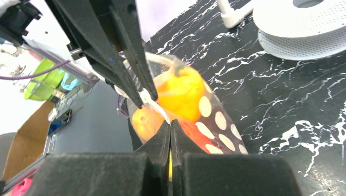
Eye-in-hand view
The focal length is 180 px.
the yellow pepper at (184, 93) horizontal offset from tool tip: Right: 15 mm.
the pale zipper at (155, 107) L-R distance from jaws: Left: 14 mm.
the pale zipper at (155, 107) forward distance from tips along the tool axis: 16 mm.
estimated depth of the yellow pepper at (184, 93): 211 mm.
